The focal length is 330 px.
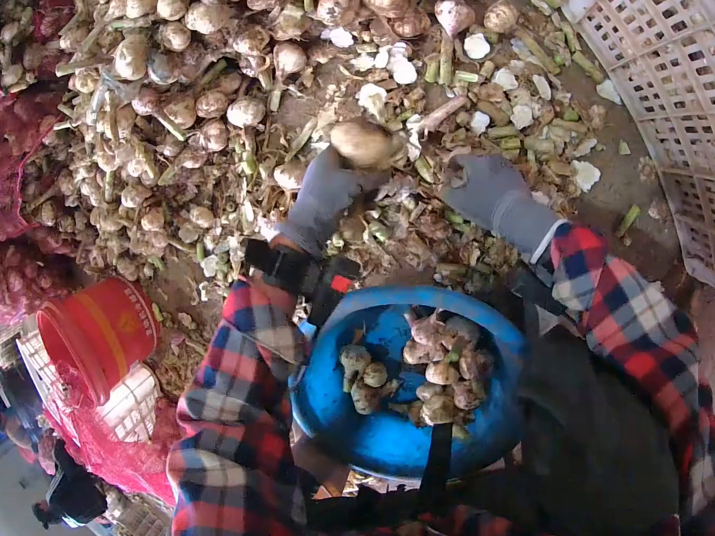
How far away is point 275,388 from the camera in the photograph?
0.860ft

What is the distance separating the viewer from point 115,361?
0.518 m

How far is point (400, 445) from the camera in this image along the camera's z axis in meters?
0.527

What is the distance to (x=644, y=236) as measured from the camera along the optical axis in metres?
0.365

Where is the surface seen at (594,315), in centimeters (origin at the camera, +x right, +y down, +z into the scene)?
(19.7, 4.0, 21.8)

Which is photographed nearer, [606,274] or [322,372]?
[606,274]

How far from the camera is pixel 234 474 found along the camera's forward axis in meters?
0.185

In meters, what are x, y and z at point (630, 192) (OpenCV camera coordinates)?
(0.405, -0.115, 0.350)

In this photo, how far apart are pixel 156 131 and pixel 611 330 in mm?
623

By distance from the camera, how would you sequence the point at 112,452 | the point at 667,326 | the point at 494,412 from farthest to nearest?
the point at 112,452 > the point at 494,412 > the point at 667,326

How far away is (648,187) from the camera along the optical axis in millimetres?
337

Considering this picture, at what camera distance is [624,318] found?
207 mm

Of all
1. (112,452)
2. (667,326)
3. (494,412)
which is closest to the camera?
(667,326)

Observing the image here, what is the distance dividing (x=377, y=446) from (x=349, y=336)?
8.25 inches

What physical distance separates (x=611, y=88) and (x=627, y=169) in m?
0.124

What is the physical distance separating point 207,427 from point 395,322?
0.352 metres

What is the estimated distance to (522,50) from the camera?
1.087 feet

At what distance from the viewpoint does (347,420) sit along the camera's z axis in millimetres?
525

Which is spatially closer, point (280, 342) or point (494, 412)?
point (280, 342)

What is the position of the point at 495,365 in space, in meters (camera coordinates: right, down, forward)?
(0.217, 0.155, 0.467)

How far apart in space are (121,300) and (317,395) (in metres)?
0.487

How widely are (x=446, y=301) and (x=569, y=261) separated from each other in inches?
5.85

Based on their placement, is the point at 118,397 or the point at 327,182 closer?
the point at 327,182
